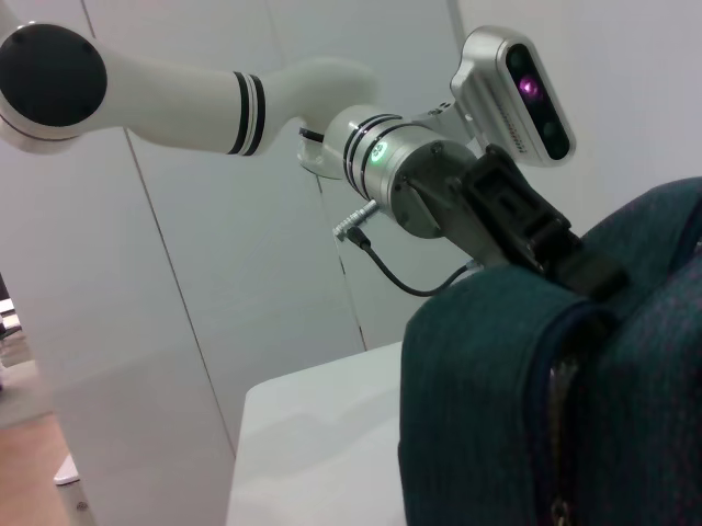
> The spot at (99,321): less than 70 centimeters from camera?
Nope
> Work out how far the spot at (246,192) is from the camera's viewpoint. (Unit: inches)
Approx. 58.9 inches
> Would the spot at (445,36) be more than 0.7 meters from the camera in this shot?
Yep
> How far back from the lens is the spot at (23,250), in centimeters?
Approx. 151.1 centimeters
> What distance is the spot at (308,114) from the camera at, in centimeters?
Approx. 49.9 centimeters
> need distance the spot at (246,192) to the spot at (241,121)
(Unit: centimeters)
Approx. 102.7 centimeters
